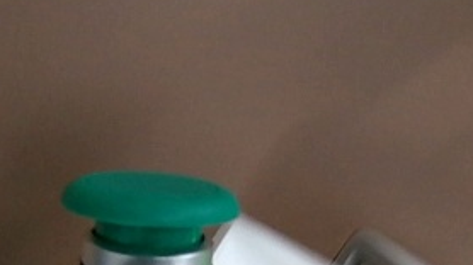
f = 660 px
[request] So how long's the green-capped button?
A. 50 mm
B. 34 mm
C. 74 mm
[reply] B. 34 mm
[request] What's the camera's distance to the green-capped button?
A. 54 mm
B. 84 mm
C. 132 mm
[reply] C. 132 mm
